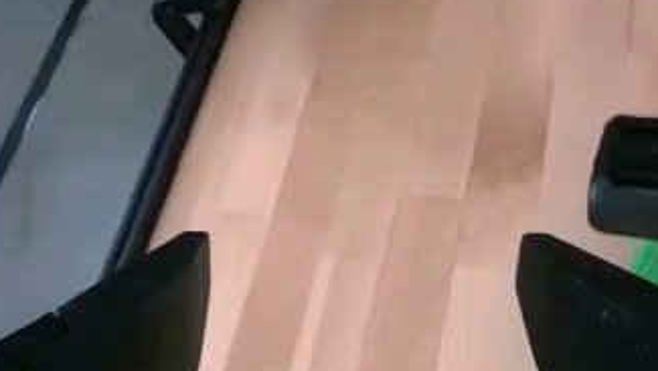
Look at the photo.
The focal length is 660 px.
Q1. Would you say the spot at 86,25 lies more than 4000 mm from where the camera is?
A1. no

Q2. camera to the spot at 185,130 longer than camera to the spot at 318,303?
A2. yes

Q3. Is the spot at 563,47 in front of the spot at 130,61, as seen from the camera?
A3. yes

